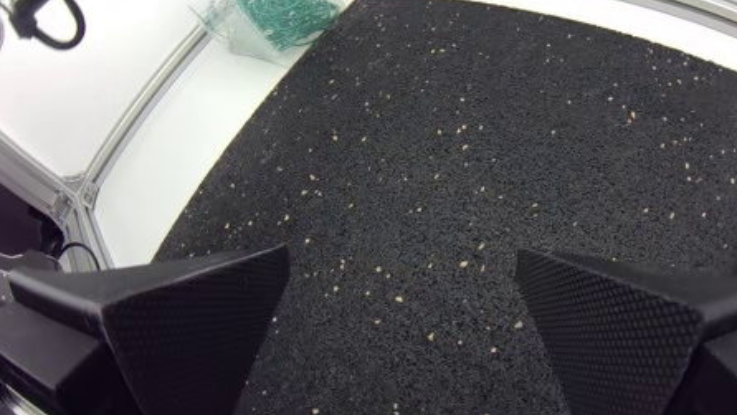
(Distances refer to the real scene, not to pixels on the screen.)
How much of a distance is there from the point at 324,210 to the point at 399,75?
0.176 meters

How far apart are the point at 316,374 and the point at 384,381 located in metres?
0.062

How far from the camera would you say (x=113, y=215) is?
571mm

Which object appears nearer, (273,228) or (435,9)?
(273,228)

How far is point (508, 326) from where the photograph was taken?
0.842 ft

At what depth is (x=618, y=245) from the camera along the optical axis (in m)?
0.243

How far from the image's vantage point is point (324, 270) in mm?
340

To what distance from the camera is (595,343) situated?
0.063m

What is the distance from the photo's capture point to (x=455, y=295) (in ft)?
0.930

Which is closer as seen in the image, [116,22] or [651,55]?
[651,55]

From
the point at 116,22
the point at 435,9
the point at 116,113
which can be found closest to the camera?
the point at 435,9

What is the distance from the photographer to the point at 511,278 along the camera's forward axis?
0.270 metres

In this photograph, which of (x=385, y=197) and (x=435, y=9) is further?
(x=435, y=9)

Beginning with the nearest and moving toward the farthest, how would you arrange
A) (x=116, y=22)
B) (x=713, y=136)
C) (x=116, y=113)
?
(x=713, y=136), (x=116, y=22), (x=116, y=113)

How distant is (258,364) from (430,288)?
0.585ft

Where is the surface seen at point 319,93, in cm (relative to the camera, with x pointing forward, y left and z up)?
(44.8, 6.2, 14.0)

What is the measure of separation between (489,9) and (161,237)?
1.764 ft

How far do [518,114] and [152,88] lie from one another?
69.9cm

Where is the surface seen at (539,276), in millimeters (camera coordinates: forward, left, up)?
(91, -45, -20)

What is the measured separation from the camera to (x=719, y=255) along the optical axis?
197 millimetres

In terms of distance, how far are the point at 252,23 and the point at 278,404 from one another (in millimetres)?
443

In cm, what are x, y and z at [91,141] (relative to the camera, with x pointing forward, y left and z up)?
(63.2, 59.4, 11.4)

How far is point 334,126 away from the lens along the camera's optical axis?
0.413 metres
